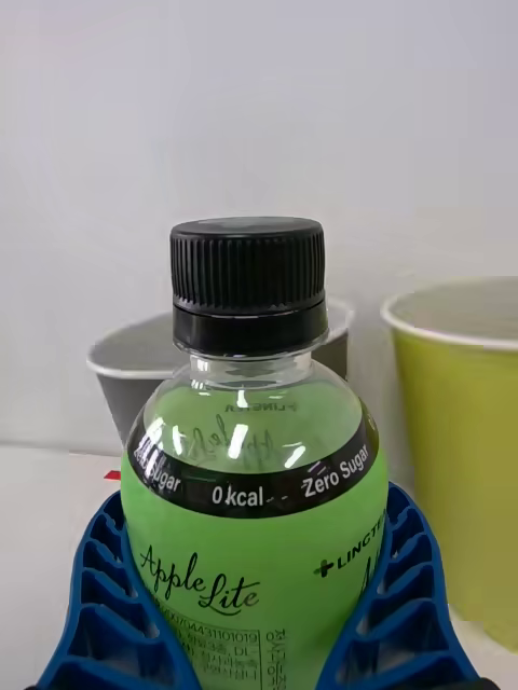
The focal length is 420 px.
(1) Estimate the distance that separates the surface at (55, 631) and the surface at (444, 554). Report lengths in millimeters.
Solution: 315 mm.
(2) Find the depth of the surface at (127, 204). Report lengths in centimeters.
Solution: 44.8 cm.
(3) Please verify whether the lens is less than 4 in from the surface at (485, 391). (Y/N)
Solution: N.
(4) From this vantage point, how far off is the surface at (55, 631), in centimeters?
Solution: 34.1 cm.
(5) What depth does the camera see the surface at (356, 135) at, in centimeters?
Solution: 36.0 cm.
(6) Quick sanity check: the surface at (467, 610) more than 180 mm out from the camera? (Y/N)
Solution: Y.
